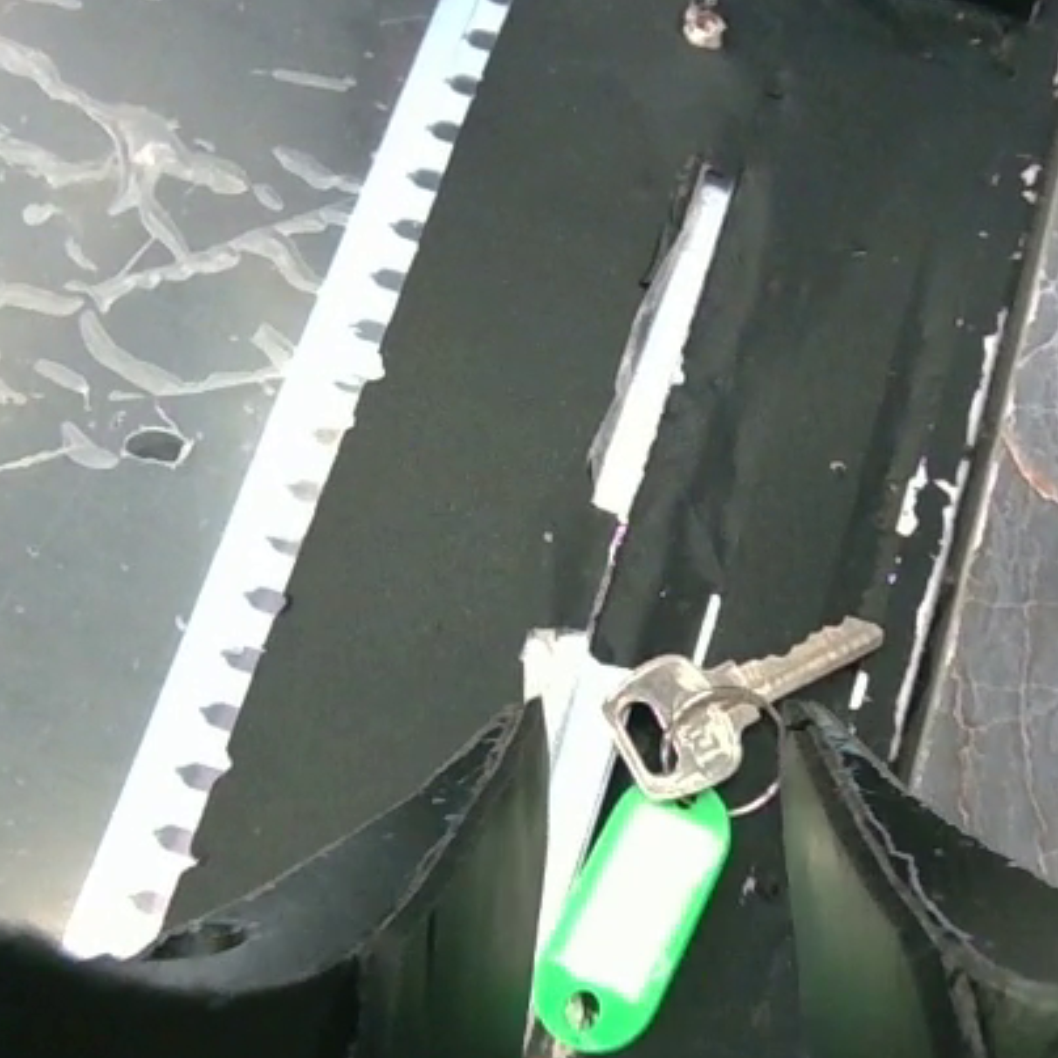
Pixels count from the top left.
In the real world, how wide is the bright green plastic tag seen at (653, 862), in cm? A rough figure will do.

About 2 centimeters, judging by the image.

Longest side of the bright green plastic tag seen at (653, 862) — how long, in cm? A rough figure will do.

Approximately 4 centimeters.

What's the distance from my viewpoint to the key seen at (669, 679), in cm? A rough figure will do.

Depth: 20 centimeters.

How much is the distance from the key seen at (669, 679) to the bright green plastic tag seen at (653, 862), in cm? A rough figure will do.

That's roughly 3 centimeters.

